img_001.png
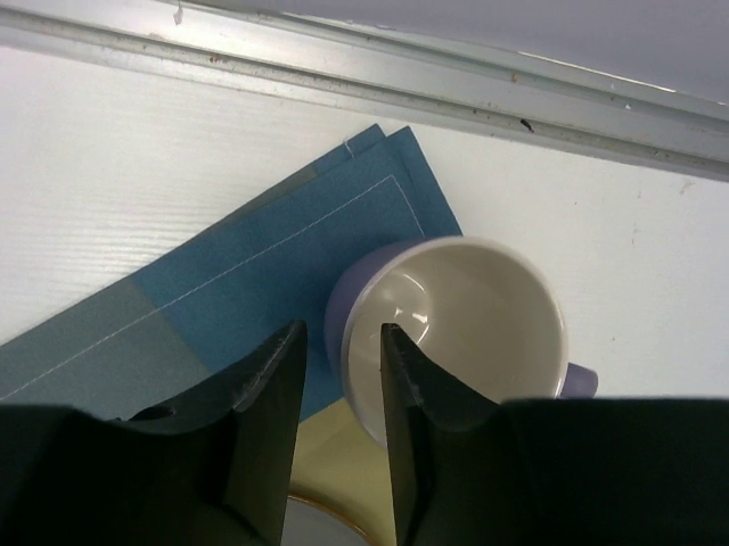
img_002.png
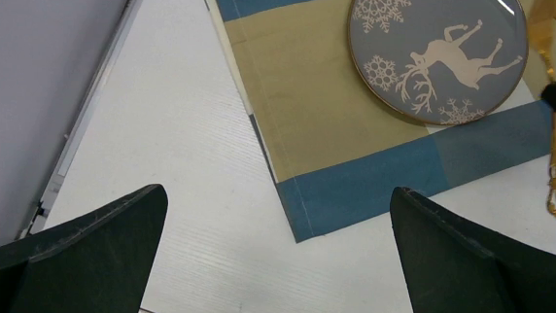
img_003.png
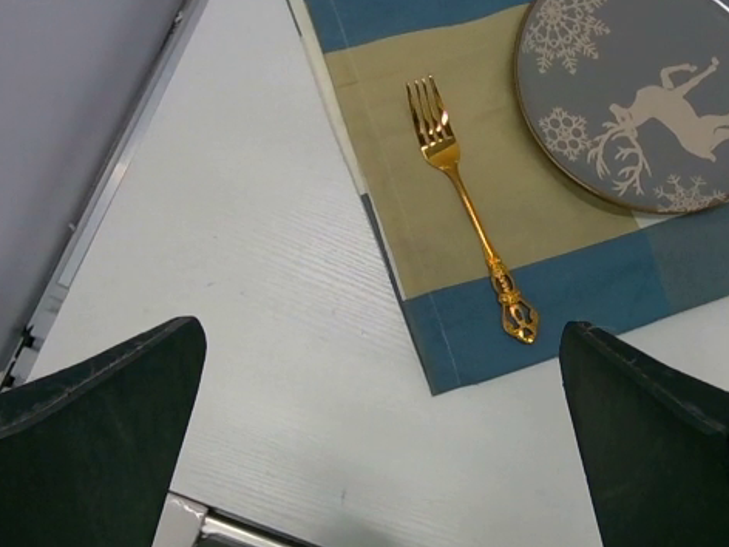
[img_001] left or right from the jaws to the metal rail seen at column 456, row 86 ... right
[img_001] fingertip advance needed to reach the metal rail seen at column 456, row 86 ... 0.165 metres
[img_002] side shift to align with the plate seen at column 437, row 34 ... right by 0.175 metres
